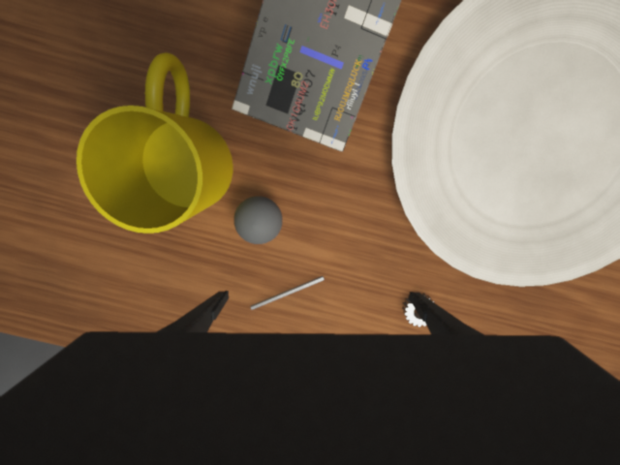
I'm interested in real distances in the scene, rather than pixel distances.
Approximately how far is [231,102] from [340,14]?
105 mm

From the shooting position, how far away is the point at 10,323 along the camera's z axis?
31.5 centimetres

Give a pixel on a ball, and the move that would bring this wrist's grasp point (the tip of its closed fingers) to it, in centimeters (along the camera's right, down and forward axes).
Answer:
[258, 220], offset (-4.4, -4.0, 8.8)

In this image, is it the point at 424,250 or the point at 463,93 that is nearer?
the point at 463,93

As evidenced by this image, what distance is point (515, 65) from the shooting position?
246 mm

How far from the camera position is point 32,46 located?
0.822ft

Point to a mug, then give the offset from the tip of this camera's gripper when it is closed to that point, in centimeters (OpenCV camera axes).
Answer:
(153, 158), offset (-13.5, -9.2, 11.1)

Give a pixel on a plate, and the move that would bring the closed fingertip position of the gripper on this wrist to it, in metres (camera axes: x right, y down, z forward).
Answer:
(515,139), offset (0.163, -0.106, 0.104)

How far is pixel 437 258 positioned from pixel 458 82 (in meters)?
0.146

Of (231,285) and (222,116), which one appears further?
(231,285)

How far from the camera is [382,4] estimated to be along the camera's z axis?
20.8 centimetres

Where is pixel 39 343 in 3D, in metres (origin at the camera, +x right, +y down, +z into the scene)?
(-0.486, 0.199, 0.576)

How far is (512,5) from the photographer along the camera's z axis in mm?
228

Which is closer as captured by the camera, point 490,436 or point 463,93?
point 490,436

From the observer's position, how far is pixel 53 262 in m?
0.298

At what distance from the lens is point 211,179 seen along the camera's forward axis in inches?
8.57

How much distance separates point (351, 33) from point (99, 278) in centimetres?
29.9

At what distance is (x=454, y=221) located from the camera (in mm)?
272

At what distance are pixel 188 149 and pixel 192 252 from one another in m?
0.092

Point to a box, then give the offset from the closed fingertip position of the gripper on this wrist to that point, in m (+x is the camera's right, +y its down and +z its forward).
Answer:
(313,65), offset (-0.002, -0.144, 0.061)

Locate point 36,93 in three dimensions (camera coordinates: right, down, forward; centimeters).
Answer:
(-22.2, -11.3, 26.0)
